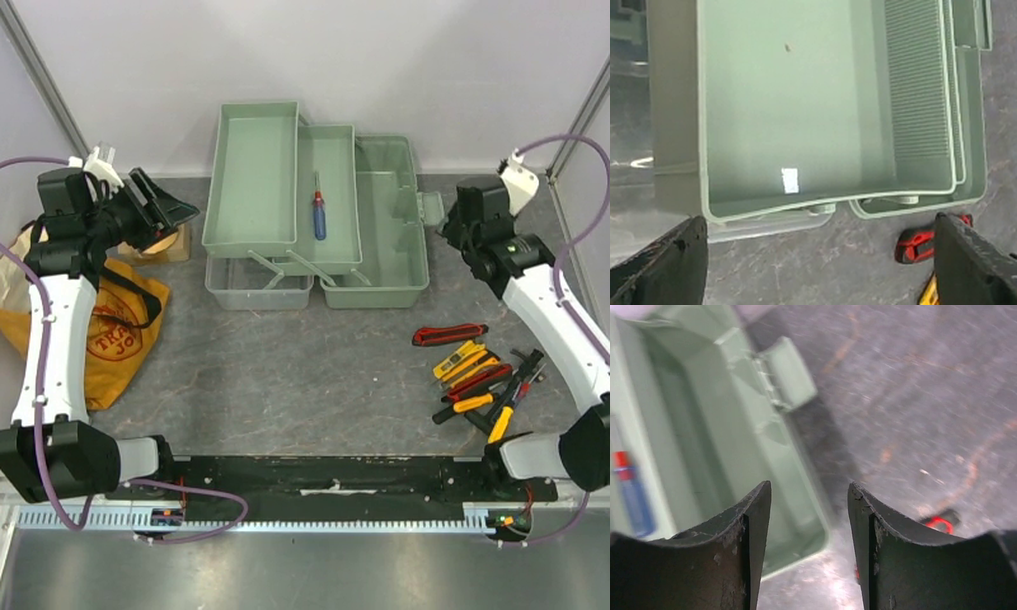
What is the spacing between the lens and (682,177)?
0.220m

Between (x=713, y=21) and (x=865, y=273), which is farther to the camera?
(x=865, y=273)

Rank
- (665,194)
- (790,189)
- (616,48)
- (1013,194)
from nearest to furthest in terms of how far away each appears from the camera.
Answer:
1. (665,194)
2. (790,189)
3. (616,48)
4. (1013,194)

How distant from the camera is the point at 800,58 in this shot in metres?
0.300

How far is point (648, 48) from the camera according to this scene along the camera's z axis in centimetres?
24.2

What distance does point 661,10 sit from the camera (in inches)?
9.19

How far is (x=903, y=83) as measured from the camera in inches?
13.56

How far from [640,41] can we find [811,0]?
19.1cm

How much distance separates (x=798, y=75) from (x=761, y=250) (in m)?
0.256

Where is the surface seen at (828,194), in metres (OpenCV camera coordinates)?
(0.008, 0.022, 0.293)

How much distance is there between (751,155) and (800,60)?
6.2 cm

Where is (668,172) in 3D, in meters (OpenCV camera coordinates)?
(-0.059, 0.008, 0.224)

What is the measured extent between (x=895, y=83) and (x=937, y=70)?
0.032 m

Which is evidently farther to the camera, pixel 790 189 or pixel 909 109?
pixel 909 109

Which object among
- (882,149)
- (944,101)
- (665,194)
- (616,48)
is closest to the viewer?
(665,194)

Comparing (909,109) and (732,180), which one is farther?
(909,109)

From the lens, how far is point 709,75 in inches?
10.20

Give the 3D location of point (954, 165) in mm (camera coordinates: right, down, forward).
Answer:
(83, 7, 324)

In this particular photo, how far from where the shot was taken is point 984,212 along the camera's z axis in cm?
79.2

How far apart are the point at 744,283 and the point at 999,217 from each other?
18.65 inches

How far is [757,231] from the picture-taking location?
499mm

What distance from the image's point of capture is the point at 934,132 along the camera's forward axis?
1.086 ft
